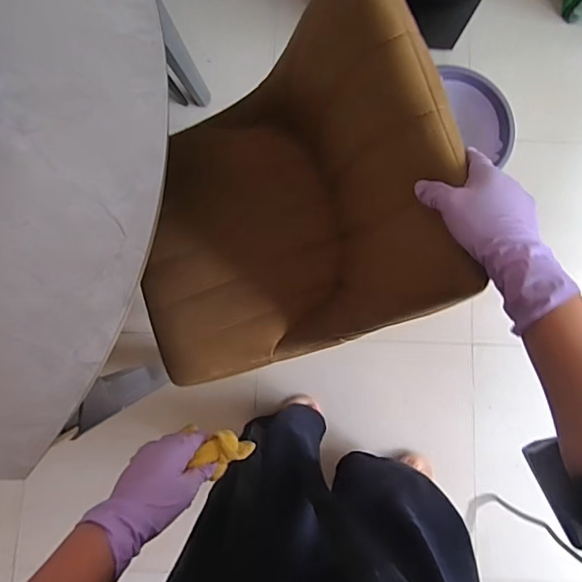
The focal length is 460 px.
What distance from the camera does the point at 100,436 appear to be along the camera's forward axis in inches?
52.37

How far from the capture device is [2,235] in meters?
0.581

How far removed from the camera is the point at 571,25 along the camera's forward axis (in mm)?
1285

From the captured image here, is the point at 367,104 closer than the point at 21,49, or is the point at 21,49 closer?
the point at 367,104

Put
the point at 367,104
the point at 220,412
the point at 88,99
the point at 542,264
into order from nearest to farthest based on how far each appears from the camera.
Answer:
the point at 542,264 < the point at 367,104 < the point at 88,99 < the point at 220,412

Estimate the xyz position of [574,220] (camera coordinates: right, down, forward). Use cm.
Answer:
(105.1, -26.7, 161.8)

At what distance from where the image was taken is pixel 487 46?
4.940ft

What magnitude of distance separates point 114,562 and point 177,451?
101 mm

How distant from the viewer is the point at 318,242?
36.01 inches

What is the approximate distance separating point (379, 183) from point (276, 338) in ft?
1.397

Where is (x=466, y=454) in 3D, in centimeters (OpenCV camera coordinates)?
(47.5, 42.6, 128.4)

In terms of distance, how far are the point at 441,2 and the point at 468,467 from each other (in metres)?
1.419

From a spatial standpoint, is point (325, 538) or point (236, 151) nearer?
point (325, 538)

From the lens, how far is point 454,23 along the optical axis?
1.401 meters

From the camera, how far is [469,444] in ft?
4.233

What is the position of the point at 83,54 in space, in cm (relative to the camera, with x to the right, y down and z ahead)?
(-27.6, -31.9, 59.3)

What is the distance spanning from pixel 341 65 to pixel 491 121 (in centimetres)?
90.1

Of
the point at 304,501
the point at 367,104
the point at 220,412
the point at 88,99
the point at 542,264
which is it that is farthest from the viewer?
the point at 220,412

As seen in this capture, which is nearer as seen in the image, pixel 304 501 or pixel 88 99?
pixel 304 501

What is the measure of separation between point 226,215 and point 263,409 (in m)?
0.640

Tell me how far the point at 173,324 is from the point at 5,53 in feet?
1.660

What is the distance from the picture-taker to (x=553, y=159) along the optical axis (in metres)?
1.576

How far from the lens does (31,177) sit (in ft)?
1.902
